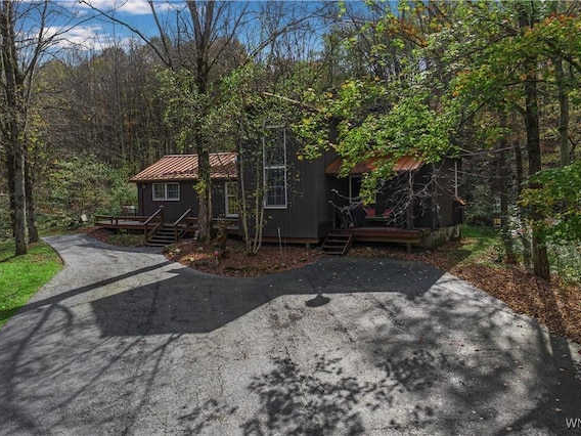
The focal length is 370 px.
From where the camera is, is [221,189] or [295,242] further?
[221,189]

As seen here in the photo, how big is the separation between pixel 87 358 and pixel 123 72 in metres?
29.7

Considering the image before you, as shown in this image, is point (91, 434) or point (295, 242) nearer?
point (91, 434)

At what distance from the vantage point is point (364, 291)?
8412mm

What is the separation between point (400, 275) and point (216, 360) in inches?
219

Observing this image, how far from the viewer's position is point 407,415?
13.4 feet

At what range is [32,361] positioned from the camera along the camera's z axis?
18.8 ft

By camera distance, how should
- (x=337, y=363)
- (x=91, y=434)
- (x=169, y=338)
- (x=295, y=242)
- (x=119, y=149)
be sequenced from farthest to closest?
(x=119, y=149)
(x=295, y=242)
(x=169, y=338)
(x=337, y=363)
(x=91, y=434)

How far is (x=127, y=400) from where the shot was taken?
458 cm

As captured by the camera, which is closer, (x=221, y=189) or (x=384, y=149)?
(x=384, y=149)

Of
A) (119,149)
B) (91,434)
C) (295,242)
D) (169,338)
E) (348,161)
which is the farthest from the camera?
(119,149)

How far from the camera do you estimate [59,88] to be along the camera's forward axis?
20.2 metres

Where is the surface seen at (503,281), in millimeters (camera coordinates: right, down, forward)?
(5107, 1530, 8731)

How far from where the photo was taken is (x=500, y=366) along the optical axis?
499 centimetres

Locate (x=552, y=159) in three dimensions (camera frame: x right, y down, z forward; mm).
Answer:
(9183, -2056, 12722)

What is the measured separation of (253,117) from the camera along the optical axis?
11.2 m

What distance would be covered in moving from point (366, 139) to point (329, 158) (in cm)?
542

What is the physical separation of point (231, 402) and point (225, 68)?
614 inches

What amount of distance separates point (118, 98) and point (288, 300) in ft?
89.7

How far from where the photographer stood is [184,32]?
13871mm

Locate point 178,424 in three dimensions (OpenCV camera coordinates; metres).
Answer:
(-1.22, 2.26, 4.09)

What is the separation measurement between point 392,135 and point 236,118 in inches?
216

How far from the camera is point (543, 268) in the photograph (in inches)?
352
